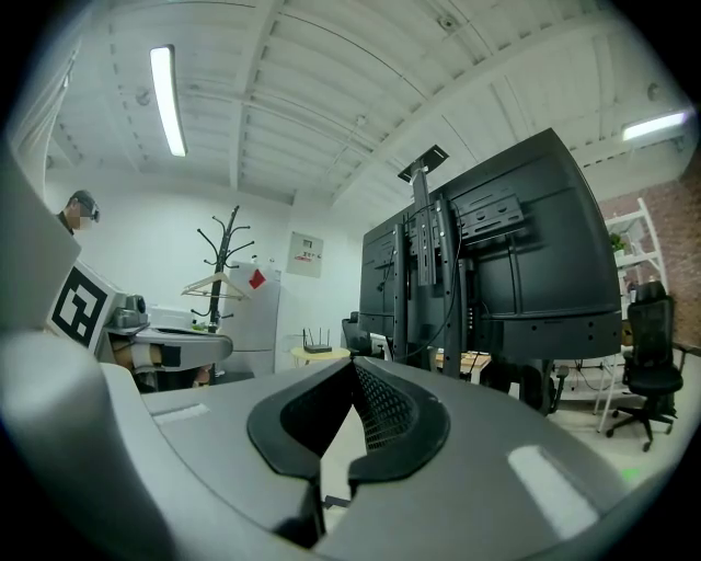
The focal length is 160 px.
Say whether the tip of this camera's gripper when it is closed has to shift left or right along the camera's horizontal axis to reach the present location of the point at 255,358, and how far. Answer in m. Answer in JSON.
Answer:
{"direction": "left", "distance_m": 0.919}

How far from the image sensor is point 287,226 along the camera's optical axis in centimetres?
229.0

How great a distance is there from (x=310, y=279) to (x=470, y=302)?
1.975m

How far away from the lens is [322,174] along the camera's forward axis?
205.1 centimetres

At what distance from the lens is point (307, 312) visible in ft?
6.879

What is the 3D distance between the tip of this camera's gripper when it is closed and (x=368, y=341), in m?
2.548

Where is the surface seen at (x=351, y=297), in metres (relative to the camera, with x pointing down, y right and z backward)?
(0.309, -0.011, -2.519)

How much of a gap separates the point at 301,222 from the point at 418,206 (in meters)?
1.969

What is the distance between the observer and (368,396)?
0.285 ft

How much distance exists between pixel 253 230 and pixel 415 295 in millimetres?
2233

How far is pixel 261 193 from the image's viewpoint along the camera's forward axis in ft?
7.071

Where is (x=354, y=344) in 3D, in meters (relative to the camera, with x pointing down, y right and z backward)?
(0.986, 0.037, -2.318)

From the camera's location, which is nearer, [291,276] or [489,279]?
[489,279]

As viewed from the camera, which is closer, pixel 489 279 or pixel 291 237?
pixel 489 279

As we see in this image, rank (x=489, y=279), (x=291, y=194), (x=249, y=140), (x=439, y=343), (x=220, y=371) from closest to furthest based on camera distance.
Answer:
1. (x=489, y=279)
2. (x=439, y=343)
3. (x=220, y=371)
4. (x=249, y=140)
5. (x=291, y=194)

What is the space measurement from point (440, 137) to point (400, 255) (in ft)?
5.728

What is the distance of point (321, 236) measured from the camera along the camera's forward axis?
237.6cm

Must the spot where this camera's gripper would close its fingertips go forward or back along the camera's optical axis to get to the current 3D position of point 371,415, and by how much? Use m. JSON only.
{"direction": "back", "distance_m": 0.025}

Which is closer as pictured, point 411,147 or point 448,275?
point 448,275

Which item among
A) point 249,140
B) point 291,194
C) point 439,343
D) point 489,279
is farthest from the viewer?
point 291,194

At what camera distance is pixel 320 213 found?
7.977 ft

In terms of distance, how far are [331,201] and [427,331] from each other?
98.67 inches

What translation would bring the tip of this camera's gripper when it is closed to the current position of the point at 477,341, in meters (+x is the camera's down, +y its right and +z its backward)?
(0.142, 0.389, -0.308)

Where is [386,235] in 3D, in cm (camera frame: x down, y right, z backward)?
(-25.1, 20.2, -94.6)

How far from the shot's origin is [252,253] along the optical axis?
1.977 m

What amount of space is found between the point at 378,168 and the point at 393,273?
5.279 feet

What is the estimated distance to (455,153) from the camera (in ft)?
4.838
